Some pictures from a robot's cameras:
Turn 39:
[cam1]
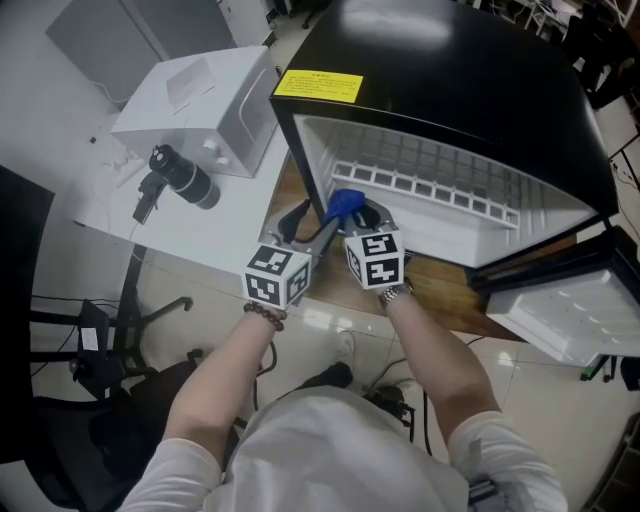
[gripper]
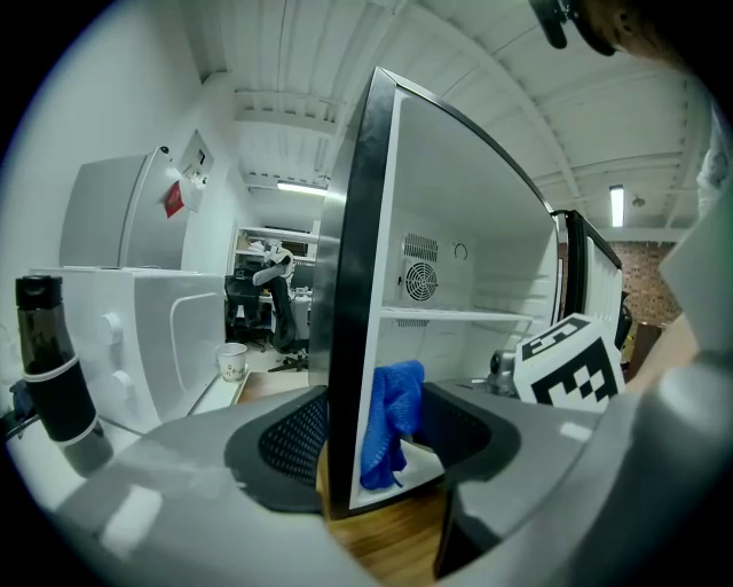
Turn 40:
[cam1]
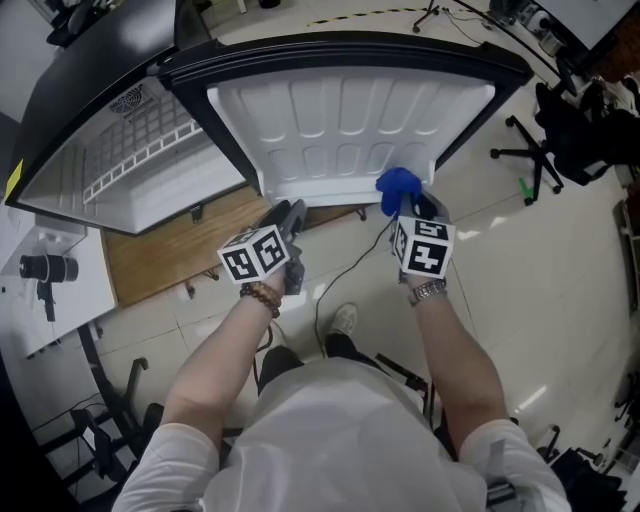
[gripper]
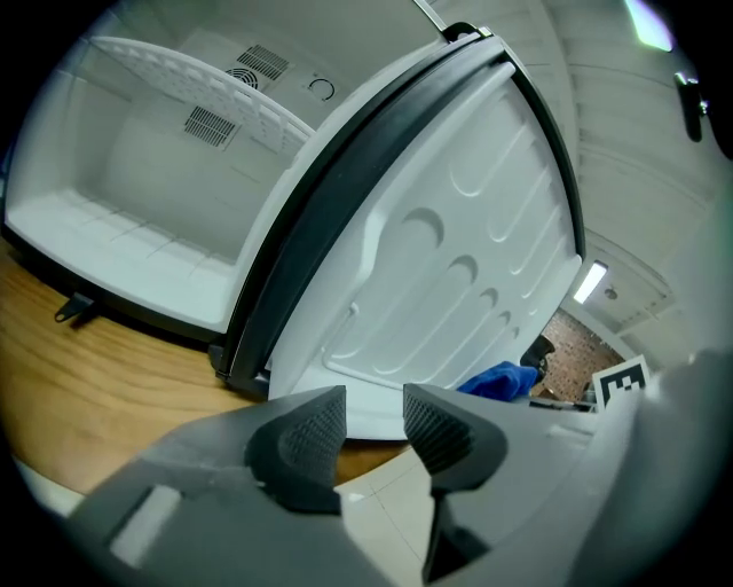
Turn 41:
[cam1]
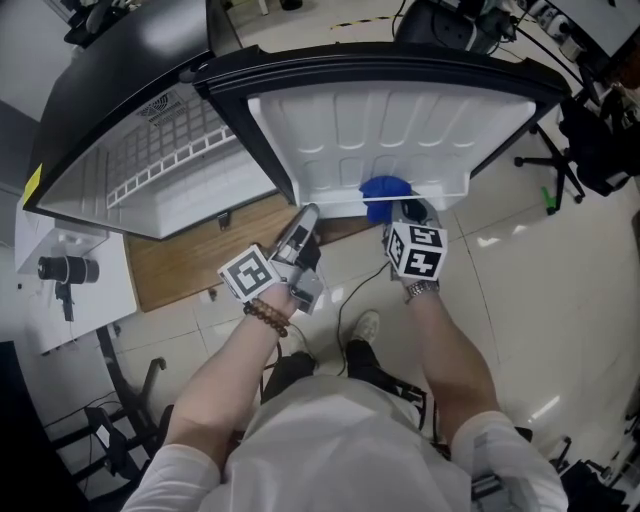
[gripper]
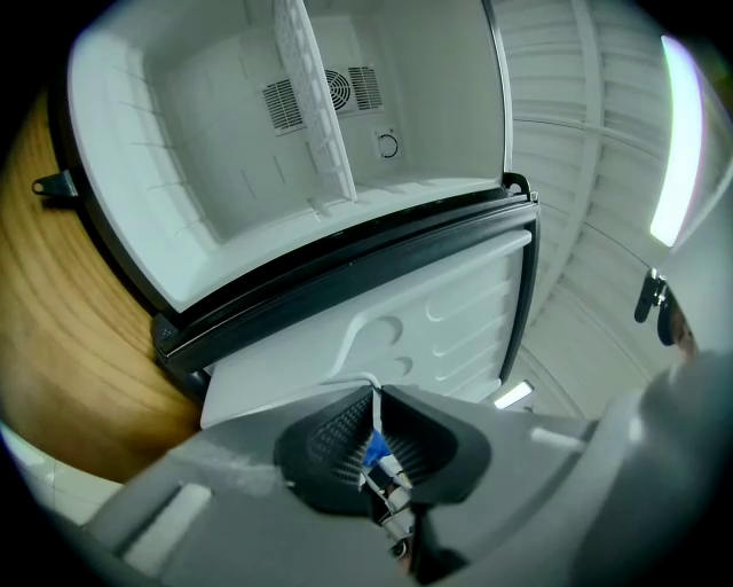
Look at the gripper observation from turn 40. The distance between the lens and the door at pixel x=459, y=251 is 5.6in.
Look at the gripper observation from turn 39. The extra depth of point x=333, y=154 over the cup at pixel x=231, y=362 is 69.8in.
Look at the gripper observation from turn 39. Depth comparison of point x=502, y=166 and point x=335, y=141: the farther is point x=335, y=141.
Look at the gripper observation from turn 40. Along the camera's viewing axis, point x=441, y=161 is 4.1in out.
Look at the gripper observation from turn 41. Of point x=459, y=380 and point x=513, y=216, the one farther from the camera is point x=459, y=380.
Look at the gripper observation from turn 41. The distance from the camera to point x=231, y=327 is 4.4in.
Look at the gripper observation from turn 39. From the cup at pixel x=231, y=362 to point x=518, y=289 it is 26.0in.
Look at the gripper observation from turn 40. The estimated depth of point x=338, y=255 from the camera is 3.9in.
